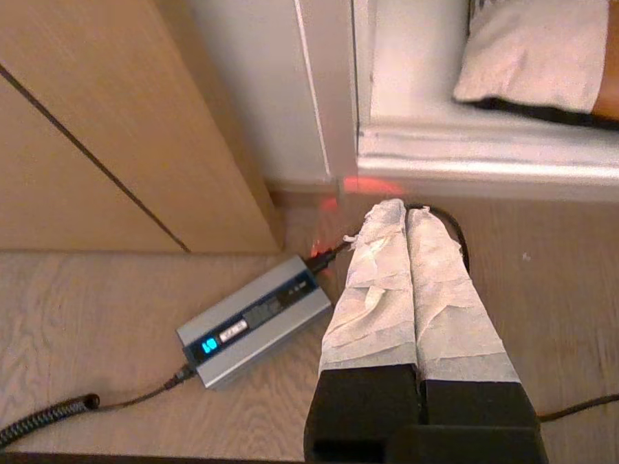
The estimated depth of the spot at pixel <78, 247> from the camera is 30.1 inches.
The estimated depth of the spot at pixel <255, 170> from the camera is 22.4 inches.
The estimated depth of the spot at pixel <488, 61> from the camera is 25.0 inches.
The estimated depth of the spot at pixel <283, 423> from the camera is 25.5 inches.
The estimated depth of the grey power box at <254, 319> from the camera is 26.0 inches.
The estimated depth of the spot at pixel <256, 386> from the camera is 26.6 inches.
